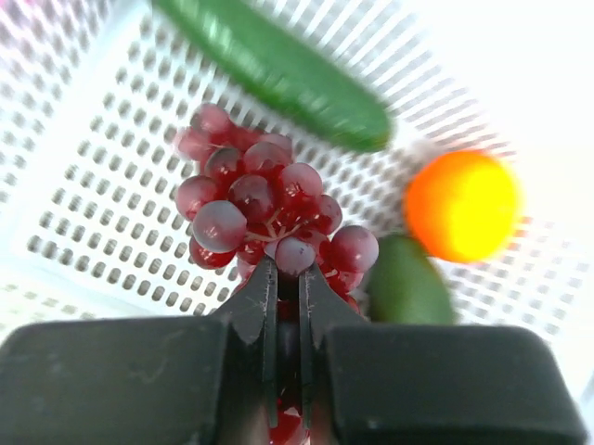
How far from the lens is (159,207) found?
0.230m

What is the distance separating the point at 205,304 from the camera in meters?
0.245

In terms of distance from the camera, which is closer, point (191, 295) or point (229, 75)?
point (229, 75)

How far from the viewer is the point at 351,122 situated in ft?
0.714

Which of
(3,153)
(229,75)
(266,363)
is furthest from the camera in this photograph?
(229,75)

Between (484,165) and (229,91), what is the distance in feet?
0.544

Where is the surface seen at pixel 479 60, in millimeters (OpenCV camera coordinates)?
(97, -87, 194)

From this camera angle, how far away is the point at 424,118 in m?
0.248

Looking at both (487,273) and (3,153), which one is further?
(487,273)

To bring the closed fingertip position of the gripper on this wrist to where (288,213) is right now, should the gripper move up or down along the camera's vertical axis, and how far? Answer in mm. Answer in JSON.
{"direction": "up", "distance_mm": 21}

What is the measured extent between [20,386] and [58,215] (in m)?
0.220

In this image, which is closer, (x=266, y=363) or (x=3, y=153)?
(x=266, y=363)

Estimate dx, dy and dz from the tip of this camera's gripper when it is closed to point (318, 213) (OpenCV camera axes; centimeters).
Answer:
(1.1, -2.2, 0.5)

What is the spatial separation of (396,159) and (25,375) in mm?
264

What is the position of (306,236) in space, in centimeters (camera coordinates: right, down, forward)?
(0.3, 0.6, 14.9)

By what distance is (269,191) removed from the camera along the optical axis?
150mm

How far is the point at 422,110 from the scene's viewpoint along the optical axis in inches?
9.53

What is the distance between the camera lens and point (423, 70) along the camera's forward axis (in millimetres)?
214

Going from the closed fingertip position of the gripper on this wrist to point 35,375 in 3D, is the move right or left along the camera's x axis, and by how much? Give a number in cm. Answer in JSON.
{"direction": "left", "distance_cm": 2.0}

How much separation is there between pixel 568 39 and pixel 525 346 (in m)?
0.211

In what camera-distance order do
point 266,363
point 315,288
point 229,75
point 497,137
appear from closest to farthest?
1. point 266,363
2. point 315,288
3. point 229,75
4. point 497,137

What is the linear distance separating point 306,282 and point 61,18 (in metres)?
0.169

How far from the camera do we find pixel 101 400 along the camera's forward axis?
0.099 feet

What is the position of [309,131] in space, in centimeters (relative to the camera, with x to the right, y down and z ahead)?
(0.8, -6.2, 24.9)

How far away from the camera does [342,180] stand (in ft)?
0.856

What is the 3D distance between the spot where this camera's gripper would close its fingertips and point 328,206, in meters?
0.030

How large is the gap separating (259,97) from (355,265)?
125 mm
